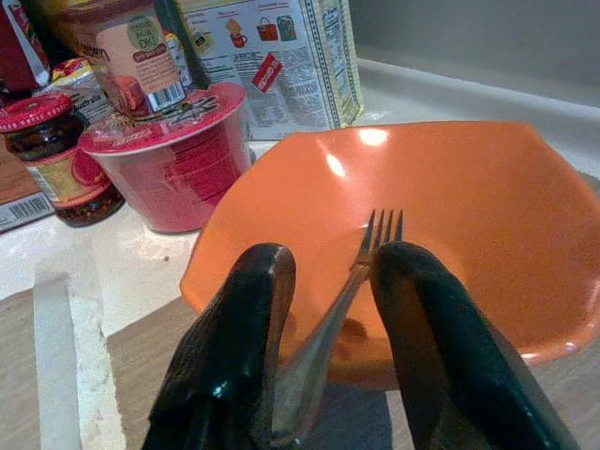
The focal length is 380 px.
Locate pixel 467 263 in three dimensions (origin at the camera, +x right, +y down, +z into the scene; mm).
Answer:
(92, 21, 212)

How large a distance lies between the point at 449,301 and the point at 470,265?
0.15m

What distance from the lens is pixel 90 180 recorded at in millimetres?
336

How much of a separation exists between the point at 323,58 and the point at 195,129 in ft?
0.49

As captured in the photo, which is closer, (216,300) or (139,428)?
(216,300)

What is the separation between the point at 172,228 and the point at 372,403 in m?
0.21

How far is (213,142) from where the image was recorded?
27.4cm

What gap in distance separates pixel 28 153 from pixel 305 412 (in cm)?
32.5

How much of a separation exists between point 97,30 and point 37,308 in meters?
0.20

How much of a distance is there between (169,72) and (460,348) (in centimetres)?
30.2

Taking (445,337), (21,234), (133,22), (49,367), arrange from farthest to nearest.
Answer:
(21,234), (133,22), (49,367), (445,337)

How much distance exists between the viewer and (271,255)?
8.8 cm

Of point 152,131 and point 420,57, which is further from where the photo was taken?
point 420,57

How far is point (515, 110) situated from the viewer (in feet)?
1.03

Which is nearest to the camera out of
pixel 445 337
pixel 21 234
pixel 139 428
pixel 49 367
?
pixel 445 337

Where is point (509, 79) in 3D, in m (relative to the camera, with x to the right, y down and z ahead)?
(0.173, -0.124, 0.316)

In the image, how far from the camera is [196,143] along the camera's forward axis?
0.871 ft

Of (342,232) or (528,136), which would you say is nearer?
(528,136)

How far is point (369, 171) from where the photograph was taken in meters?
0.26

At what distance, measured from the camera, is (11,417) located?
20.4 centimetres

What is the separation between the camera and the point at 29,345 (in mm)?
244

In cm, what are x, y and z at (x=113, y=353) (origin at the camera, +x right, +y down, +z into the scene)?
(-11.3, 7.6, 22.5)

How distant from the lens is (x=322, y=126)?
0.38m
